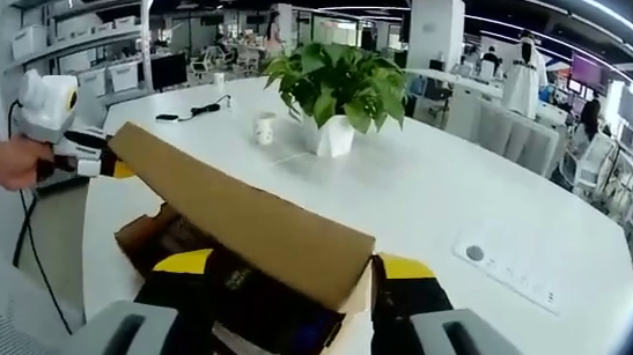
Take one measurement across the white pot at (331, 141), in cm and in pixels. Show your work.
Actual span ≈ 13.3 cm
Edges: (304, 135), (353, 135)
Apparent span = 353 − 304 = 49 px
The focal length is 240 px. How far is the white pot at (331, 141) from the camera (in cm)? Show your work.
Depth = focal length × actual span / apparent span = 240 × 13.3 / 49 = 65.1 cm
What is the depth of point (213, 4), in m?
5.633
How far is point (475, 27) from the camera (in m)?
4.636
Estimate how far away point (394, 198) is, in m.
0.491
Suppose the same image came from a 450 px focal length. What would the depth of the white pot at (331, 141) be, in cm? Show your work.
Depth = focal length × actual span / apparent span = 450 × 13.3 / 49 = 122.1 cm
